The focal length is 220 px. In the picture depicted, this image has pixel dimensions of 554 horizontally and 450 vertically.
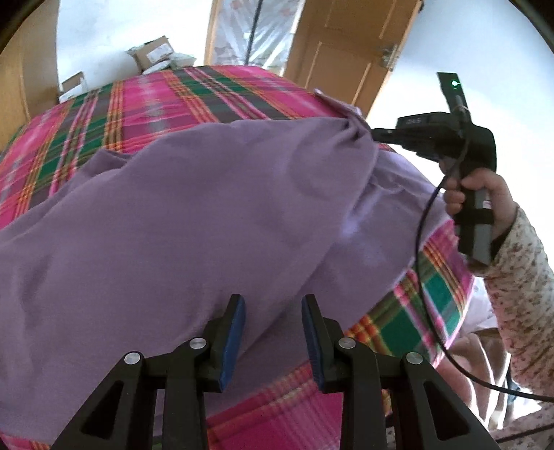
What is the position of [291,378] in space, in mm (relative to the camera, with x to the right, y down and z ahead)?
(9, 91, 111)

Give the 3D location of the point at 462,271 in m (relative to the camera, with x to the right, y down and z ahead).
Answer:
(0.232, 0.052, 0.204)

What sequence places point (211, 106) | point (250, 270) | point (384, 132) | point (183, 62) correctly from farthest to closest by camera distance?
point (183, 62), point (211, 106), point (384, 132), point (250, 270)

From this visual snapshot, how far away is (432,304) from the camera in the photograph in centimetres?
16.5

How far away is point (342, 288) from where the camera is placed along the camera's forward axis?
6.00 inches

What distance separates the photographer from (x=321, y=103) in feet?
1.390

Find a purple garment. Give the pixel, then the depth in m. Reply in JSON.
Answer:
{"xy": [205, 210], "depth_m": 0.158}

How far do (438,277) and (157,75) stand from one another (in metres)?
0.692

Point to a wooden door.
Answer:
[342, 48]

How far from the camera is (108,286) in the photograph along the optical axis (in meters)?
0.102

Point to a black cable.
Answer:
(417,266)

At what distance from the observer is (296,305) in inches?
5.45

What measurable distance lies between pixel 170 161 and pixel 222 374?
14.4 cm

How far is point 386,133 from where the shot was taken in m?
0.261

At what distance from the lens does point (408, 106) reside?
42.67 inches

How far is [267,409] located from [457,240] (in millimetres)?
307

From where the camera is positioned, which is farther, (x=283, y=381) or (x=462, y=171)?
(x=462, y=171)

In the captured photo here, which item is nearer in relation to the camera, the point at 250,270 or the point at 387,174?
the point at 250,270

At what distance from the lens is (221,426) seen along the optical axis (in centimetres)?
8.3

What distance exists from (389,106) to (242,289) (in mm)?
1523
